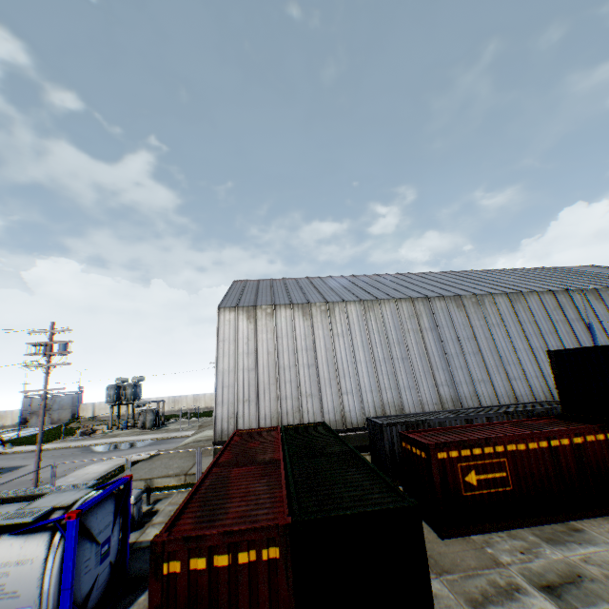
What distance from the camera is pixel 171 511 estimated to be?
1432cm

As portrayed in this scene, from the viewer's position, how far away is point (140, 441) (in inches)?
1382

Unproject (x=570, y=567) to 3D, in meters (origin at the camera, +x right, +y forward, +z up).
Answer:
(7.39, 8.46, -7.31)

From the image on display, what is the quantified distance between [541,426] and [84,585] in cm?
1629

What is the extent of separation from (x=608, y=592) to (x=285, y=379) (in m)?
16.9

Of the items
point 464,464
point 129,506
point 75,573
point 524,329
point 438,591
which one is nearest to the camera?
point 75,573

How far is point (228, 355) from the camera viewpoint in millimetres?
22266

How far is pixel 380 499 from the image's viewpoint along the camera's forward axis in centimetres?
693

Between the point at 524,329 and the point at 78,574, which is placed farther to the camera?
the point at 524,329

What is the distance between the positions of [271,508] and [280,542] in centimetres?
108

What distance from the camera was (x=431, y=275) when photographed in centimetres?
3584

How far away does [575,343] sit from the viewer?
24.9 metres

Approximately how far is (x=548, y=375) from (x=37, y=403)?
272ft

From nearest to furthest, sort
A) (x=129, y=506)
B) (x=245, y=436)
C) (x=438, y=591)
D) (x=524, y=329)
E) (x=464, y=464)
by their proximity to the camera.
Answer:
1. (x=438, y=591)
2. (x=129, y=506)
3. (x=464, y=464)
4. (x=245, y=436)
5. (x=524, y=329)

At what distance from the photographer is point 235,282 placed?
1383 inches

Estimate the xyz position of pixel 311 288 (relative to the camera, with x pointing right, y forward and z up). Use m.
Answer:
(0.71, 30.30, 1.56)

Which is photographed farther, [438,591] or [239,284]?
[239,284]

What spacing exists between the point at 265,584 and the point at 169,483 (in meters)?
15.5

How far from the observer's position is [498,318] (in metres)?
25.4

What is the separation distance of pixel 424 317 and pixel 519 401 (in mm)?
8840

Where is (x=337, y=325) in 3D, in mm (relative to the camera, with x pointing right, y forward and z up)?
(2584, 23969, -1685)

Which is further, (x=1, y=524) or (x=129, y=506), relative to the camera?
(x=129, y=506)

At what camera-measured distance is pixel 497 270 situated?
3891 centimetres
